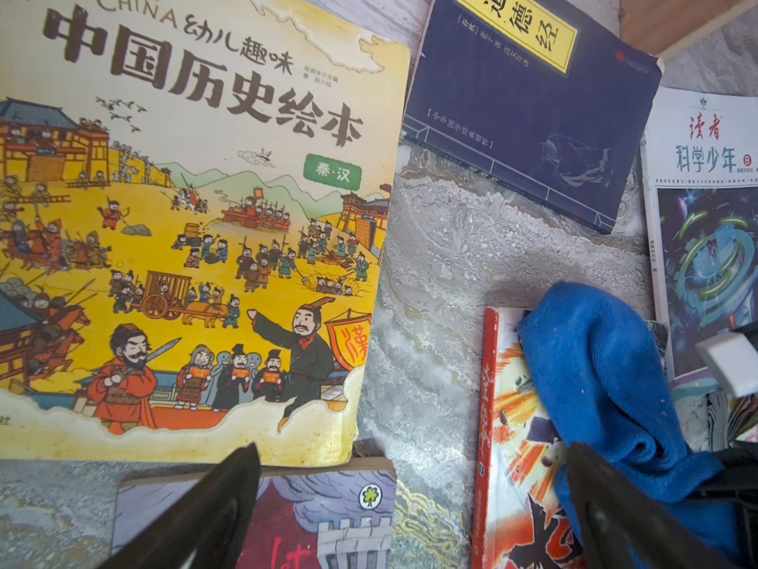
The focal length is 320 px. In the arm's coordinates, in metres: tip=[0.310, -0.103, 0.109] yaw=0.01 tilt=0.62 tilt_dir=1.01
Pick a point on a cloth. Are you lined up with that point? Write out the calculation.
Cloth: pixel (591, 354)
Going straight down, the gripper lands at: (357, 386)
Error right in the picture ≈ 0.148 m
Error up in the picture ≈ 0.011 m
Picture right, in the arm's axes = (cos(yaw), sin(yaw)) = (cos(0.01), sin(0.01)) = (1.000, 0.010)
Picture up, in the arm's axes = (-sin(yaw), cos(yaw)) = (-0.010, 1.000)
Move = error right × picture right + error up × picture up = 0.148 × (1.000, 0.010) + 0.011 × (-0.010, 1.000) = (0.148, 0.012) m
New position = tip + move = (0.310, -0.103) + (0.148, 0.012) = (0.458, -0.091) m
Length of the move = √(0.148² + 0.012²) = 0.148 m
Lined up (within 0.02 m)? 0.148 ≥ 0.02, so no
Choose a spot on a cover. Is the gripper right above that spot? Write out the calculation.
Cover: pixel (705, 145)
Going straight down, the gripper lands at: (357, 386)
Error right in the picture ≈ 0.334 m
Error up in the picture ≈ 0.181 m
Picture right, in the arm's axes = (cos(yaw), sin(yaw)) = (cos(0.01), sin(0.01)) = (1.000, 0.010)
Picture up, in the arm's axes = (-sin(yaw), cos(yaw)) = (-0.010, 1.000)
Move = error right × picture right + error up × picture up = 0.334 × (1.000, 0.010) + 0.181 × (-0.010, 1.000) = (0.332, 0.184) m
New position = tip + move = (0.310, -0.103) + (0.332, 0.184) = (0.642, 0.081) m
Length of the move = √(0.332² + 0.184²) = 0.380 m
Lined up (within 0.02 m)? 0.380 ≥ 0.02, so no
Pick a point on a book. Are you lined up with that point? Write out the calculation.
Book: pixel (531, 93)
Going straight down, the gripper lands at: (357, 386)
Error right in the picture ≈ 0.120 m
Error up in the picture ≈ 0.177 m
Picture right, in the arm's axes = (cos(yaw), sin(yaw)) = (cos(0.01), sin(0.01)) = (1.000, 0.010)
Picture up, in the arm's axes = (-sin(yaw), cos(yaw)) = (-0.010, 1.000)
Move = error right × picture right + error up × picture up = 0.120 × (1.000, 0.010) + 0.177 × (-0.010, 1.000) = (0.118, 0.178) m
New position = tip + move = (0.310, -0.103) + (0.118, 0.178) = (0.428, 0.075) m
Length of the move = √(0.118² + 0.178²) = 0.214 m
Lined up (within 0.02 m)? 0.214 ≥ 0.02, so no
